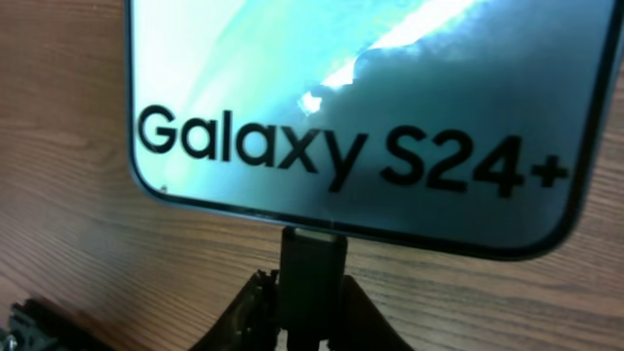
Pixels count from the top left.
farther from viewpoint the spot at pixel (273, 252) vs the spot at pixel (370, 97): spot at pixel (273, 252)
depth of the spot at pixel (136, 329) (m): 0.317
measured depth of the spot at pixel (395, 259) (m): 0.226
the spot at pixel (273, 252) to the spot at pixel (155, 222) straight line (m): 0.129
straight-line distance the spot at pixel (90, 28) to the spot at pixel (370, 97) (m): 0.388
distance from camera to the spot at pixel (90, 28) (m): 0.335
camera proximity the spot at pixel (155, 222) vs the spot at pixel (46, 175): spot at pixel (155, 222)
